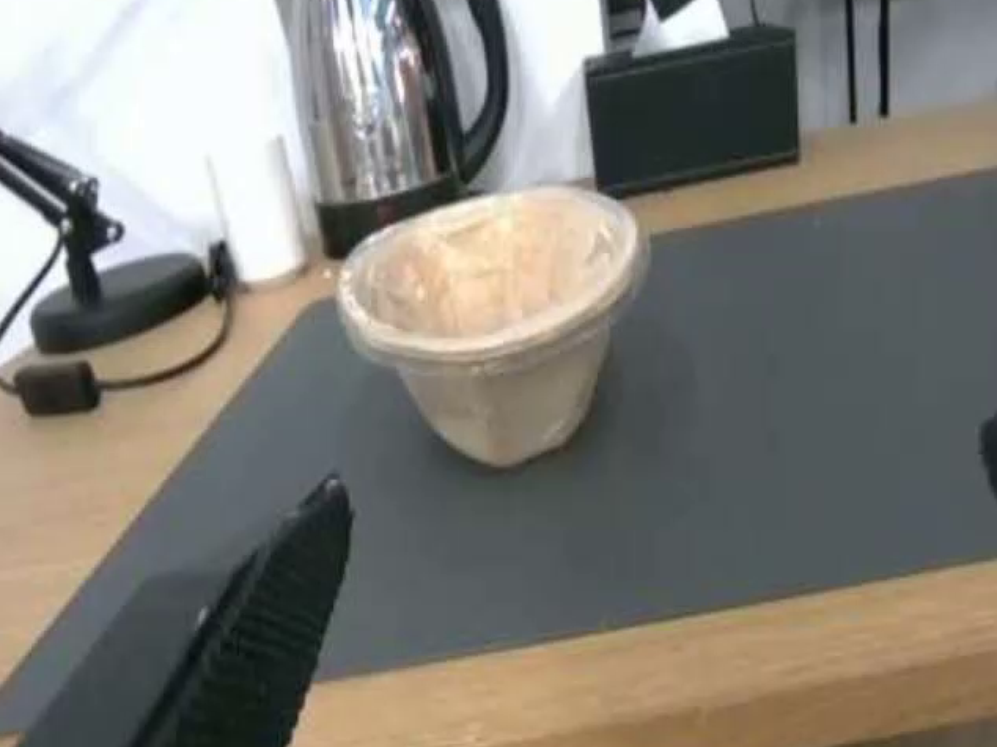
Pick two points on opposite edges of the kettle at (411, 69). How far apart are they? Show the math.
Actual size: about 19.9 cm
Edge pixels: (295, 86), (506, 56)
Size in pixels = sqrt((506 - 295)^2 + (86 - 56)^2) = 213 px
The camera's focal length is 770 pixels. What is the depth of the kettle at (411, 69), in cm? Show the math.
Distance = focal length * actual size / size in pixels = 770 * 19.9 / 213 = 71.9 cm
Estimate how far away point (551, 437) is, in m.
0.353
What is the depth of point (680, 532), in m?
0.294
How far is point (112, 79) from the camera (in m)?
0.823
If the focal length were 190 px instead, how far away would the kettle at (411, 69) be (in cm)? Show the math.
Distance = focal length * actual size / size in pixels = 190 * 19.9 / 213 = 17.8 cm
